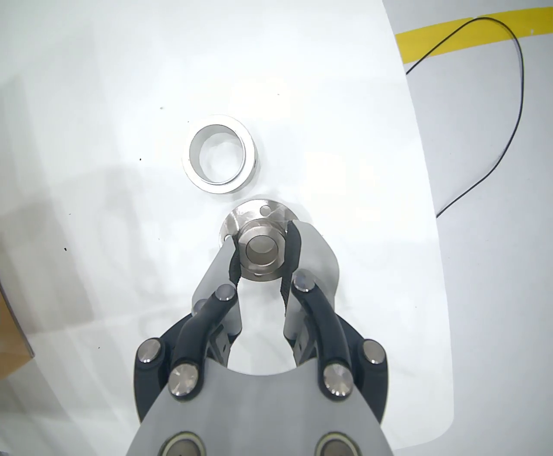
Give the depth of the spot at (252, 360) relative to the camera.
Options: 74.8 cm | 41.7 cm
41.7 cm
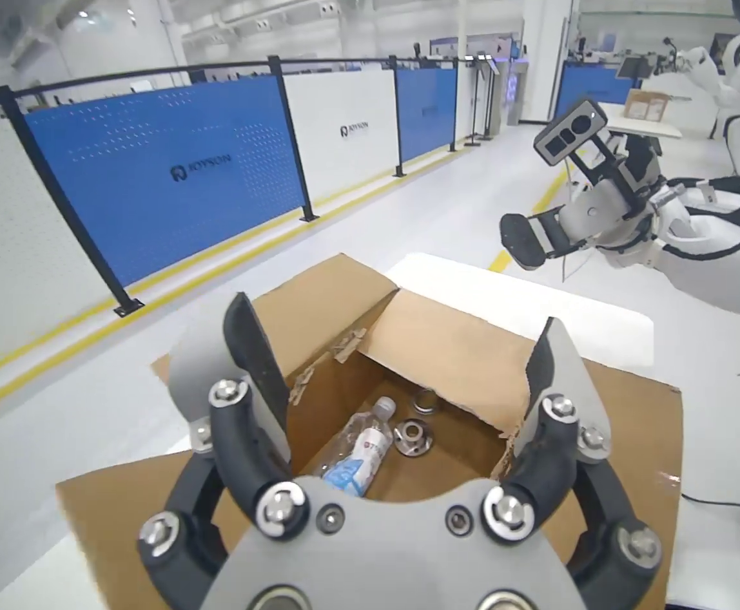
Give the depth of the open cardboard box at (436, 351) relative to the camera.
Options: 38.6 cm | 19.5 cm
38.6 cm
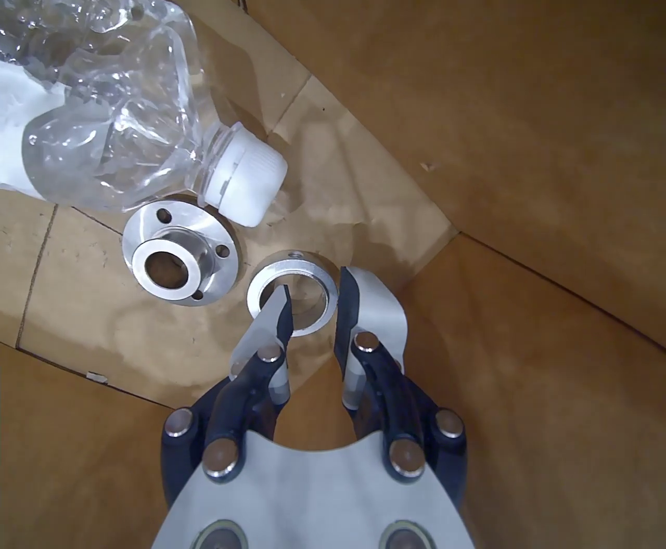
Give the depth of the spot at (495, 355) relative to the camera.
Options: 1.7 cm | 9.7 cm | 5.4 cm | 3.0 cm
9.7 cm
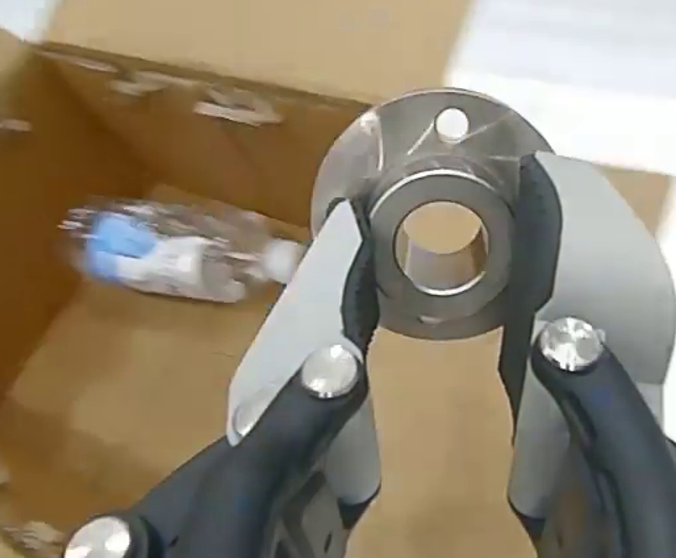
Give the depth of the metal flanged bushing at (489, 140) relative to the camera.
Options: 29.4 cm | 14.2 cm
14.2 cm
